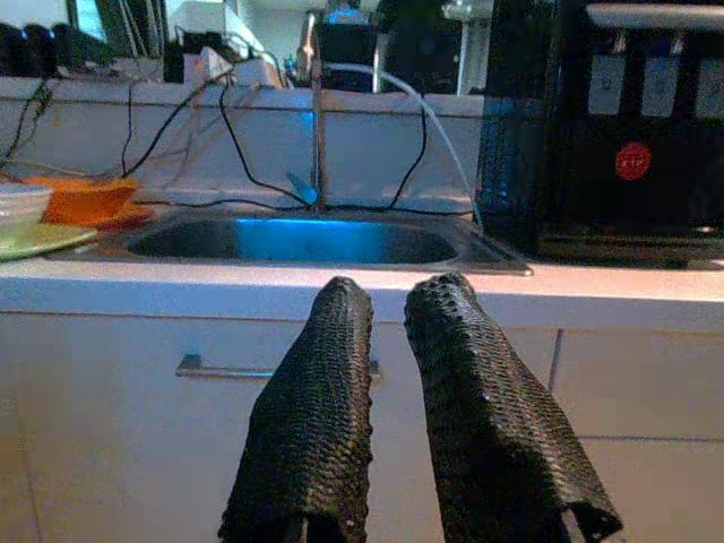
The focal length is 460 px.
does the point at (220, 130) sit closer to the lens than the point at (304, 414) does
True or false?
false
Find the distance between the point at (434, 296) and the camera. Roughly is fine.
92 millimetres
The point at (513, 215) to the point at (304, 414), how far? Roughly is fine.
589 millimetres
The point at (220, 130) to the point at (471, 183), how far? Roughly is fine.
497 millimetres
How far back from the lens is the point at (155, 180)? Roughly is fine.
906 millimetres
